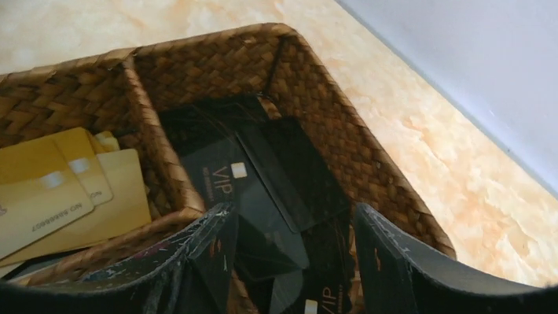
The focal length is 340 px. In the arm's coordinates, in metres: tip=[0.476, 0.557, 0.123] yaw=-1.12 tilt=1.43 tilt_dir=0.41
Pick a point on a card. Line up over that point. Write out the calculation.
Card: pixel (27, 195)
Spot straight below the gripper: (258, 256)
Offset right in the picture ≈ -0.130 m
Offset up in the picture ≈ 0.019 m
Picture right, in the arm's axes = (cos(yaw), sin(yaw)) = (cos(-1.12), sin(-1.12)) = (0.436, -0.900)
Picture up, in the arm's axes = (-sin(yaw), cos(yaw)) = (0.900, 0.436)
Move = offset right * picture right + offset up * picture up = -0.130 * (0.436, -0.900) + 0.019 * (0.900, 0.436) = (-0.040, 0.125) m
Target = tip + move = (0.476, 0.557) + (-0.040, 0.125) = (0.436, 0.682) m
Distance to move = sqrt((-0.040)^2 + 0.125^2) = 0.131 m
Lined up to begin with (within 0.02 m)? 0.131 >= 0.02, so no
